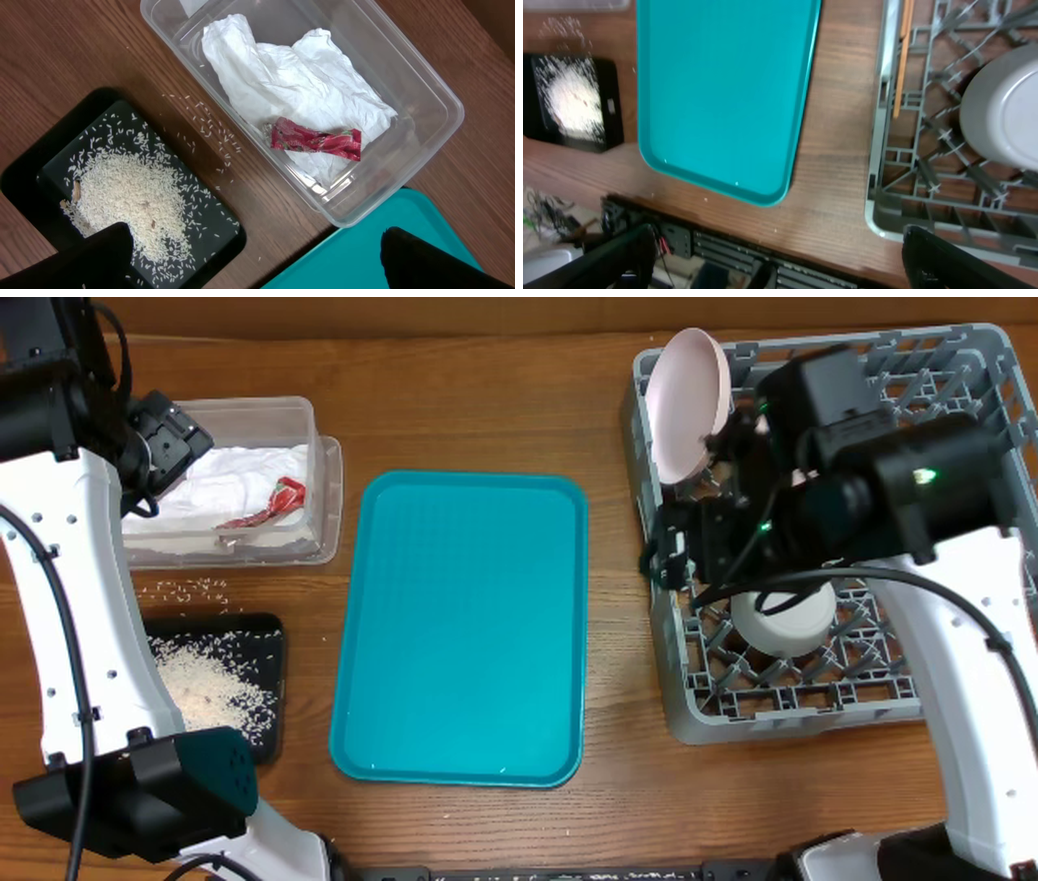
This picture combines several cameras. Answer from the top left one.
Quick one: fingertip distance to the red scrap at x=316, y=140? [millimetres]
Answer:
The separation between the fingertips and the red scrap at x=316, y=140 measures 258 millimetres.
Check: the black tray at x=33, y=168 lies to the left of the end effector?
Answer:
Yes.
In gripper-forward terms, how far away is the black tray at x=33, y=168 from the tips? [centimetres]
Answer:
Along the gripper's pointing direction, the black tray at x=33, y=168 lies ahead of the fingertips by 22.7 centimetres.
